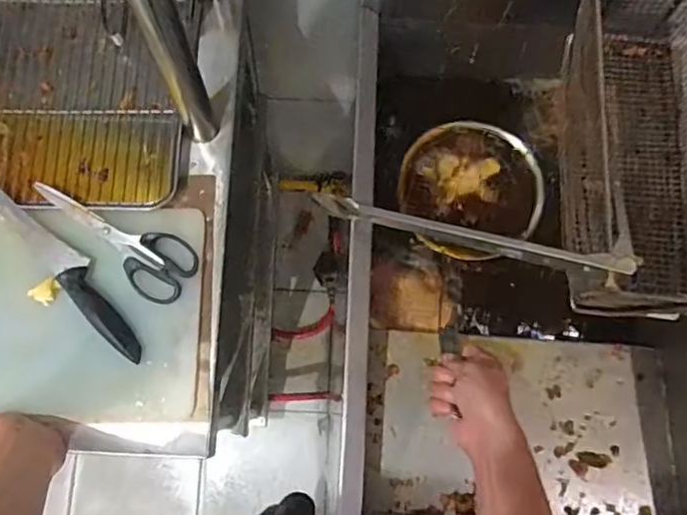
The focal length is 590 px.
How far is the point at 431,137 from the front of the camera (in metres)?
0.811

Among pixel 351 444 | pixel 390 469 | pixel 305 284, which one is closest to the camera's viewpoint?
pixel 351 444

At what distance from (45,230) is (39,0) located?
0.308 meters

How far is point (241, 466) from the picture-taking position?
4.582 ft

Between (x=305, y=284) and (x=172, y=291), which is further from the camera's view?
(x=305, y=284)

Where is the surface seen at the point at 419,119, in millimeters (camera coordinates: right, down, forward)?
(104, -190, 817)

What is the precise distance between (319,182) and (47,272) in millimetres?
881

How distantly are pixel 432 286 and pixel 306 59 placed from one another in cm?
52.3

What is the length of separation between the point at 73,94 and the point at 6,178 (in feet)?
0.423

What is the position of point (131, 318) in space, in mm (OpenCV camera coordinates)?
(-228, 66, 619)

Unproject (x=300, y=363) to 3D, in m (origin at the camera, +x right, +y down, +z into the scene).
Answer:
(-0.112, 0.272, 1.503)

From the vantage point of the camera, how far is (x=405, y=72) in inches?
30.81

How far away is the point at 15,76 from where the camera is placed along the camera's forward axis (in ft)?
2.266

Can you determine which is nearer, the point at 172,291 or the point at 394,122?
the point at 172,291

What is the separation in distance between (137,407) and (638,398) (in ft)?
1.866

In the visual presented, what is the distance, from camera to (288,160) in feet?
4.608

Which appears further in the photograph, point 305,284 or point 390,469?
point 305,284

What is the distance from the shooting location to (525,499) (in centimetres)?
49.0

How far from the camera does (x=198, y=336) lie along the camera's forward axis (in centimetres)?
63.1

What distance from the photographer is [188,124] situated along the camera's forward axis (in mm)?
660

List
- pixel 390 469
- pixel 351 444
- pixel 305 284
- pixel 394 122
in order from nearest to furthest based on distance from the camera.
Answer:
pixel 351 444, pixel 390 469, pixel 394 122, pixel 305 284

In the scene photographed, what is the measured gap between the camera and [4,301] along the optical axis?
2.038ft

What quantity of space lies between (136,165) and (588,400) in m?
0.594
